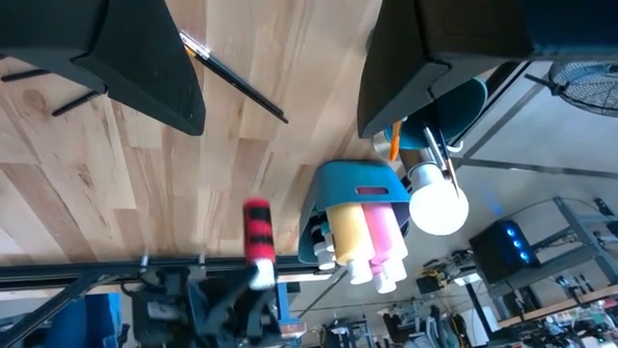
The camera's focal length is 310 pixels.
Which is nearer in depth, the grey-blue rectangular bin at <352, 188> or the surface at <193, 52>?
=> surface at <193, 52>
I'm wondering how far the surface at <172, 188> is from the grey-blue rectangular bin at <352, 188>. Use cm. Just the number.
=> 25.2
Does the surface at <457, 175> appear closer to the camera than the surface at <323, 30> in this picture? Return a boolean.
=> False
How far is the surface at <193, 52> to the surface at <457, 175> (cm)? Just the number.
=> 235.0
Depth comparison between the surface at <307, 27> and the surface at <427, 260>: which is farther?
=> surface at <427, 260>
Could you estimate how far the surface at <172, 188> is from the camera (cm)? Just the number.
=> 44.2
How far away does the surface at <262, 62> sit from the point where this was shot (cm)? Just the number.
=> 30.4
